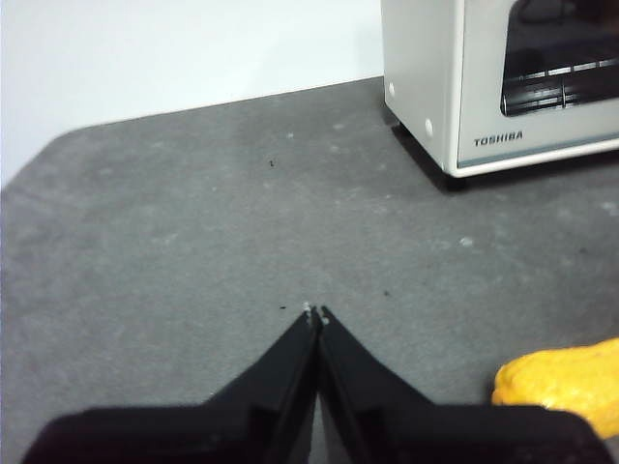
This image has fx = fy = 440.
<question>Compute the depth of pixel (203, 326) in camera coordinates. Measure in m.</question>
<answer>Pixel (203, 326) sits about 0.303m away.</answer>
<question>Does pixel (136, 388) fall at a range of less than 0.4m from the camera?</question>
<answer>Yes.</answer>
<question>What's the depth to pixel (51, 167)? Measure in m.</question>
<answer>That's 0.591m.</answer>
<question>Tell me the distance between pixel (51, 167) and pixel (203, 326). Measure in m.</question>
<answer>Estimated: 0.428m.</answer>
